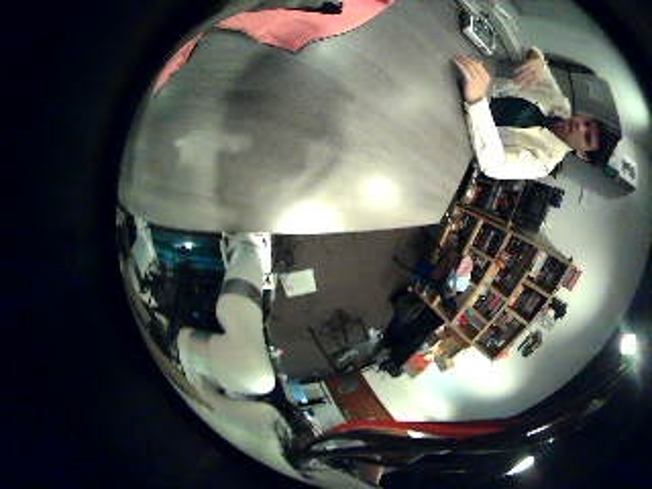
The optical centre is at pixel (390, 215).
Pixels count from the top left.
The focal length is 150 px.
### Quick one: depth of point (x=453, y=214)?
6.4 ft

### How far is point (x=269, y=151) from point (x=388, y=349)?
9.9 ft

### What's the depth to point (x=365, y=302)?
5.8 ft

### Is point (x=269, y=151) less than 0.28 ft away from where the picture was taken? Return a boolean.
False

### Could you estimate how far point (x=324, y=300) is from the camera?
4.6 ft

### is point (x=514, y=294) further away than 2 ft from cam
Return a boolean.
True

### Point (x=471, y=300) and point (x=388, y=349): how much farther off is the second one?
1.6 ft

